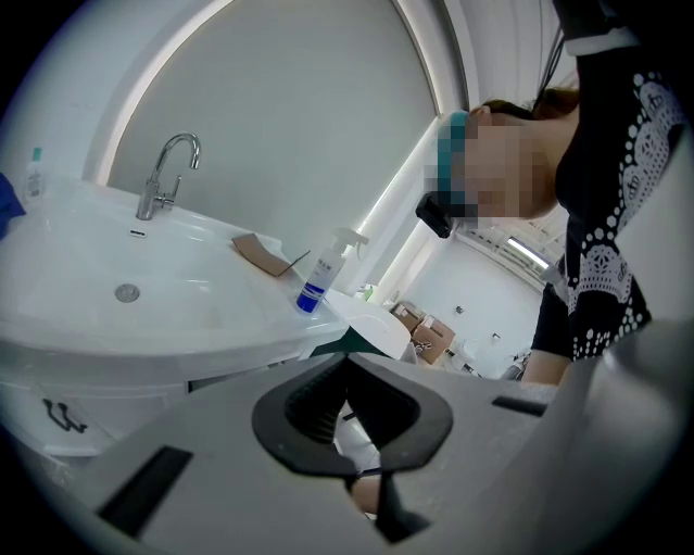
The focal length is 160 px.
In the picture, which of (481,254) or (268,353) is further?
(481,254)

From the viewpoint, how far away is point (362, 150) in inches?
36.10

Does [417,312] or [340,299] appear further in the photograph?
[417,312]

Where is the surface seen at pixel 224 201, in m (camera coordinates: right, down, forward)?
(-0.544, -0.338, 0.584)

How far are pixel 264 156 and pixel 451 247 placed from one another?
14.870ft

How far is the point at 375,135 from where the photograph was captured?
35.21 inches

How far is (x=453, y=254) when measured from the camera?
383.8cm

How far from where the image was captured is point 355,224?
1357 millimetres

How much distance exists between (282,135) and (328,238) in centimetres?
75.6

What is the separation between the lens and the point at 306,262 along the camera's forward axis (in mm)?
1214

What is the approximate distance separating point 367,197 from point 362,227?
28.5cm

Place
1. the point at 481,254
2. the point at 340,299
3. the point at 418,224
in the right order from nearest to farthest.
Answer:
the point at 340,299, the point at 418,224, the point at 481,254

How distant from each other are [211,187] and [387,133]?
1175mm

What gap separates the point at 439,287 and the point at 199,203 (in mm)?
4611

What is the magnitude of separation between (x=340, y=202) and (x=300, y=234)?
0.362 meters

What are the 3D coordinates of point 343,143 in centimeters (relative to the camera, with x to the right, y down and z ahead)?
(-1.7, -78.9, 80.4)

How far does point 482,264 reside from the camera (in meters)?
3.499

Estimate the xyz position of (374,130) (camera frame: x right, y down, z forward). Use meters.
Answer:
(0.185, -0.981, 0.866)

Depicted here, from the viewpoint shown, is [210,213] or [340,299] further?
[340,299]

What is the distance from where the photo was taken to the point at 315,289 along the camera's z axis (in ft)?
1.306

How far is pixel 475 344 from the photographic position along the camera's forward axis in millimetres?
3422

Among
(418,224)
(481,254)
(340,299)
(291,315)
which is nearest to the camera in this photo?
(291,315)

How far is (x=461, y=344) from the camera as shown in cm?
348.8
